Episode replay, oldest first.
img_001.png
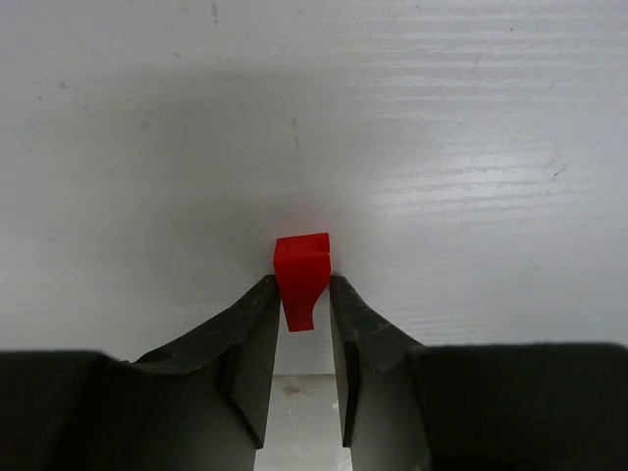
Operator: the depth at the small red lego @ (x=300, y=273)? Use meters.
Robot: Around 0.133 metres
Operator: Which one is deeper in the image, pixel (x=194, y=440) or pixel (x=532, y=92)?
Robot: Pixel (x=532, y=92)
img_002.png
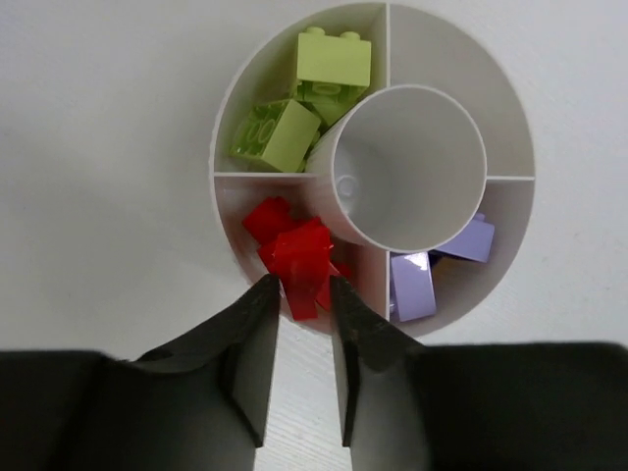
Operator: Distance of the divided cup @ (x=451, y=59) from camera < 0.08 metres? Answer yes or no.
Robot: No
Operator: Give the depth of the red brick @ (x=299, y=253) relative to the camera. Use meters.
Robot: Around 0.154 metres
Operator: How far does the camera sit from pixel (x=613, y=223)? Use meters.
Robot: Around 0.300 metres
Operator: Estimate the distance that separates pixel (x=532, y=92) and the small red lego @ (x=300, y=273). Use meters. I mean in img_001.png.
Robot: Around 0.092 metres
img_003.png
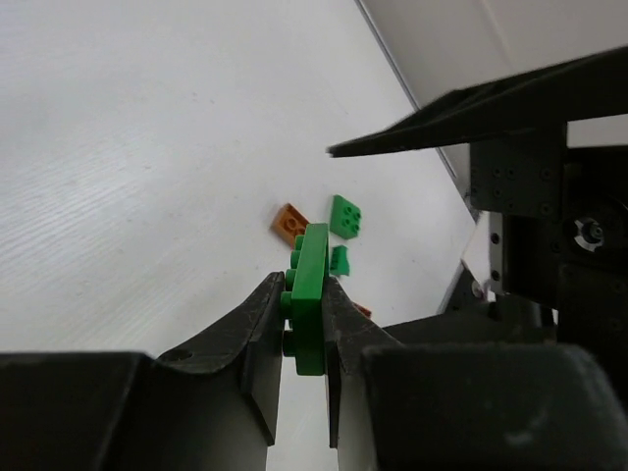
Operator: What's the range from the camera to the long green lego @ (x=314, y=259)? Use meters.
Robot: Around 0.145 metres
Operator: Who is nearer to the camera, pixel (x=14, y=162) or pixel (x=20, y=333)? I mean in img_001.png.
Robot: Pixel (x=14, y=162)
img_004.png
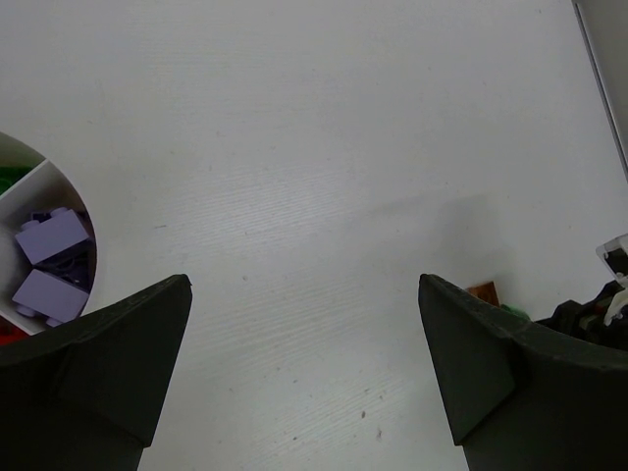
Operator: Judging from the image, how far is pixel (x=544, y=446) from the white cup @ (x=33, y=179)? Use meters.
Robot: Around 0.248 metres
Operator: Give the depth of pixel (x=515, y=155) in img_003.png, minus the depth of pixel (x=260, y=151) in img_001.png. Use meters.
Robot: 0.042 metres
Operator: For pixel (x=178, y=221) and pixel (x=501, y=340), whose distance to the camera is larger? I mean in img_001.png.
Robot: Pixel (x=501, y=340)
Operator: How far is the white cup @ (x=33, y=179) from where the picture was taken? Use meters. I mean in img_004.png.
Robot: Around 0.205 metres
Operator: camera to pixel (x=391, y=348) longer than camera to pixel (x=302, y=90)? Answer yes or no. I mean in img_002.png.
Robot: No
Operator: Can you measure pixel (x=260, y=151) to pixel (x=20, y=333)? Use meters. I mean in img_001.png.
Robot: Around 0.135 metres
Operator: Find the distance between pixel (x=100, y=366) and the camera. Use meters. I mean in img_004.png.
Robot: Around 0.091 metres
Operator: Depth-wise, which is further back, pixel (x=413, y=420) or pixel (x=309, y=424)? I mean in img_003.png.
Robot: Pixel (x=309, y=424)
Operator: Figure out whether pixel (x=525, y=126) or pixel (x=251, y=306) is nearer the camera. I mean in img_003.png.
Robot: Pixel (x=251, y=306)
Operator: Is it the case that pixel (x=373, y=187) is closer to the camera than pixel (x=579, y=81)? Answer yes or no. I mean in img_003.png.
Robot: No
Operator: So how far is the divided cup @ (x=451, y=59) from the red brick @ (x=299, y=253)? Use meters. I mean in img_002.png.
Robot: Around 0.114 metres
